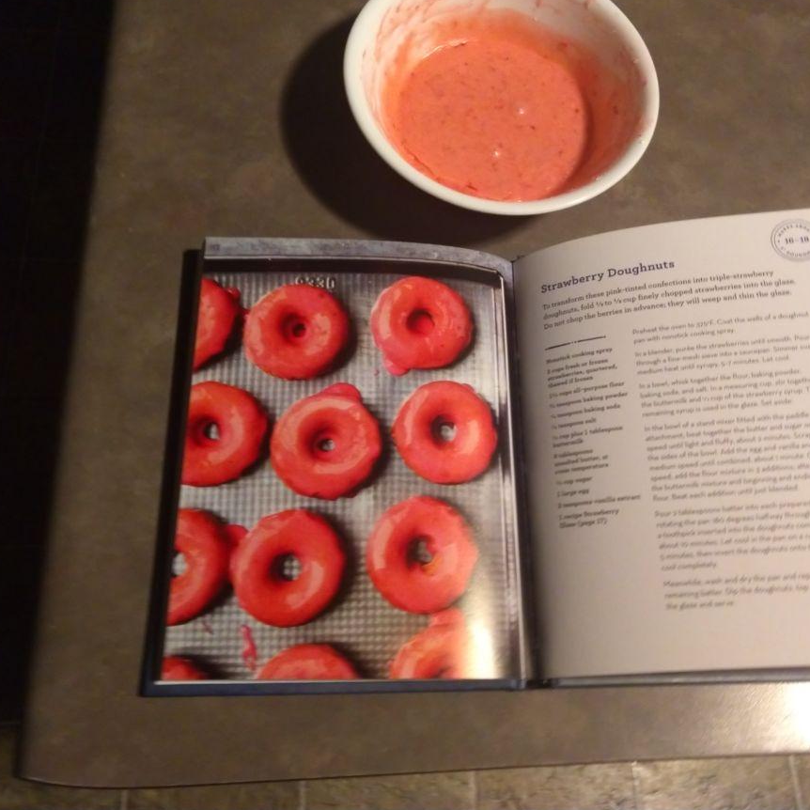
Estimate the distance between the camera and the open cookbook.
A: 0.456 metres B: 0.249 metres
A
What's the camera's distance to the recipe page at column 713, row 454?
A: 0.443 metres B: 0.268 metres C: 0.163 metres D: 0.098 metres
A
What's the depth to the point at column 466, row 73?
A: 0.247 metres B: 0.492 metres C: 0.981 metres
B
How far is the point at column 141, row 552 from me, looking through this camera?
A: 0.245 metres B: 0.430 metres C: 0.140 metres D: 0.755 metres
B
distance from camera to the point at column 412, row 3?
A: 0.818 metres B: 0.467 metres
B
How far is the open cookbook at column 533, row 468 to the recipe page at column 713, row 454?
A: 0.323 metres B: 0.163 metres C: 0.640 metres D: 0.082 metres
D
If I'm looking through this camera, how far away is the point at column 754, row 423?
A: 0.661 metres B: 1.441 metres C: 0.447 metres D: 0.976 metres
C
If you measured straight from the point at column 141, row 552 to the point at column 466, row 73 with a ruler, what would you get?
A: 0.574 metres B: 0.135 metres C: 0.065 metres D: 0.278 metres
D
